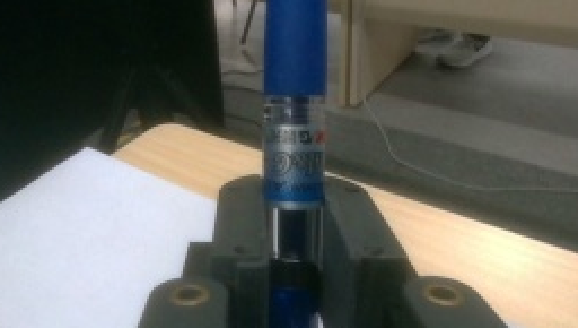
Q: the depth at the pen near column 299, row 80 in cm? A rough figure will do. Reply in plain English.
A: The pen near column 299, row 80 sits about 9 centimetres away.
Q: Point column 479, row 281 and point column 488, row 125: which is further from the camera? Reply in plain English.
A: Point column 488, row 125 is further away.
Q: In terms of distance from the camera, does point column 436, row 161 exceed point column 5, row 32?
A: yes
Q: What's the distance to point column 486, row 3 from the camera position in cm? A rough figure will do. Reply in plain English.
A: About 139 centimetres from the camera.
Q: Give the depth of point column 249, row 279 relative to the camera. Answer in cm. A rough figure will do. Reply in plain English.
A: I'd estimate 7 centimetres.
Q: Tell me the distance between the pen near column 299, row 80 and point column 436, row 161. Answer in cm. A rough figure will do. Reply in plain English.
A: My estimate is 151 centimetres.
